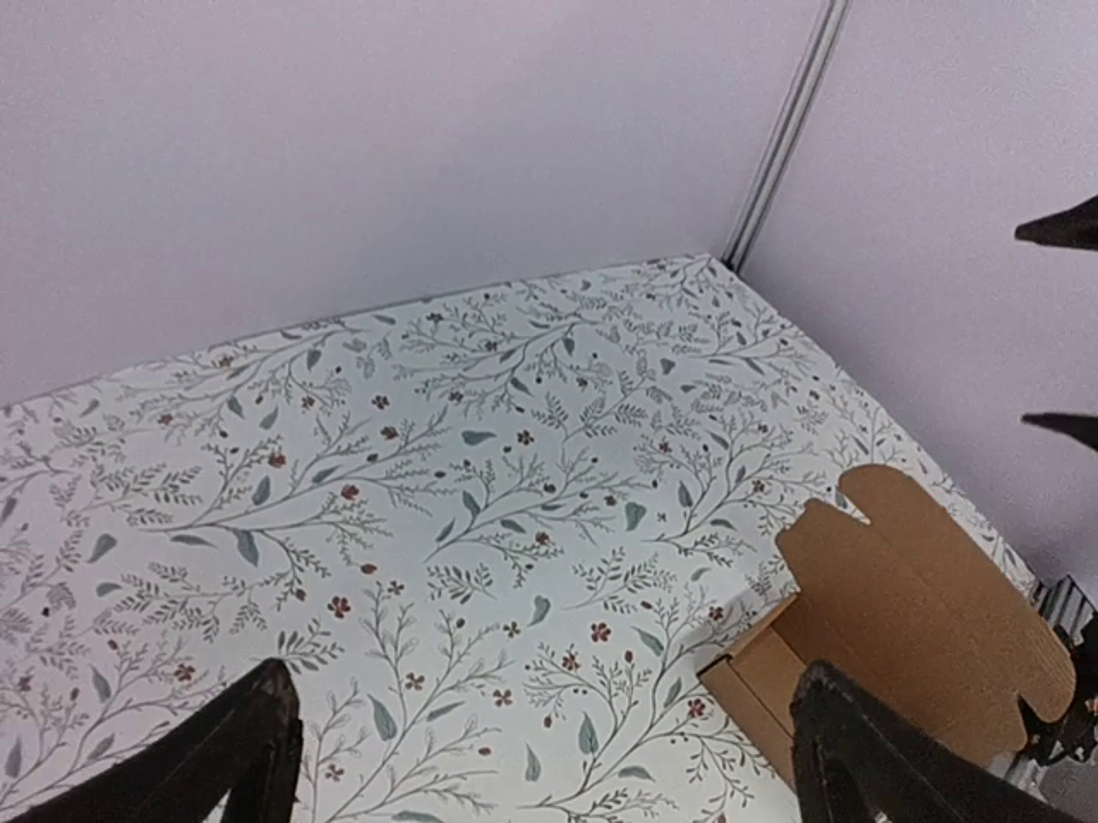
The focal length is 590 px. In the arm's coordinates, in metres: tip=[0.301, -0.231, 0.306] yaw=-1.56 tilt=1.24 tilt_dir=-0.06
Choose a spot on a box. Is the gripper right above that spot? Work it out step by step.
Box: at (901, 600)
Spot straight below the gripper: (442, 821)
Offset right in the picture ≈ 0.298 m
Offset up in the picture ≈ 0.121 m
Picture right, in the arm's axes = (cos(yaw), sin(yaw)) = (cos(-1.56), sin(-1.56)) = (0.011, -1.000)
Picture up, in the arm's axes = (-sin(yaw), cos(yaw)) = (1.000, 0.011)
Move = offset right · picture right + offset up · picture up = 0.298 · (0.011, -1.000) + 0.121 · (1.000, 0.011) = (0.124, -0.297) m
New position = tip + move = (0.301, -0.231) + (0.124, -0.297) = (0.425, -0.528) m
Distance to move = √(0.124² + (-0.297)²) = 0.322 m
Lined up (within 0.02 m)? 0.322 ≥ 0.02, so no
